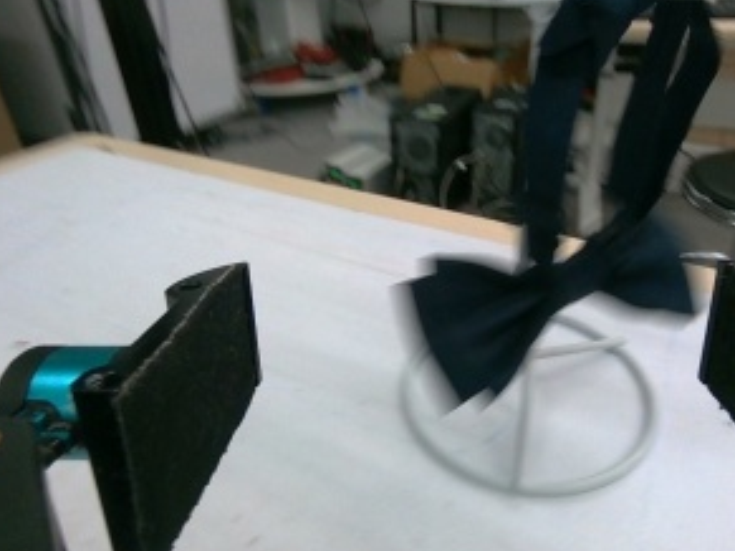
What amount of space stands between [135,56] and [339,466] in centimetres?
131.2

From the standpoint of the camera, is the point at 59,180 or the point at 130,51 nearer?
the point at 59,180

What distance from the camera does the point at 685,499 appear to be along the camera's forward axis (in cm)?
23.6

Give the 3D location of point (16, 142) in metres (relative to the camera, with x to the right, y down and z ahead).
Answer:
(-1.133, -0.432, 1.888)

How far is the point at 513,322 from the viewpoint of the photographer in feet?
0.607

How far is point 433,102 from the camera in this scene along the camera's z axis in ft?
5.538

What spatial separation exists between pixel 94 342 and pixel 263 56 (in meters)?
2.803

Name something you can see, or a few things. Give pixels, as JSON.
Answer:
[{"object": "dark navy fabric bow tie", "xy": [544, 299]}]

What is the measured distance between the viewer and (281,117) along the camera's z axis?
282.4 cm

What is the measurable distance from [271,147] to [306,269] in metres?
2.150

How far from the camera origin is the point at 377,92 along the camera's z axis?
2951 millimetres

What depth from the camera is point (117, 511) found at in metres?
0.065

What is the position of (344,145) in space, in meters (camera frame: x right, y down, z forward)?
(-0.095, -0.578, 2.453)

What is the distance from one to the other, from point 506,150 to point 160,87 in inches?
37.49

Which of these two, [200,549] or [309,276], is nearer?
[200,549]

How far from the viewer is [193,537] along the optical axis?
0.813 feet

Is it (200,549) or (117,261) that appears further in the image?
(117,261)

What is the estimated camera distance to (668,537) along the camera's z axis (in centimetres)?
22.2
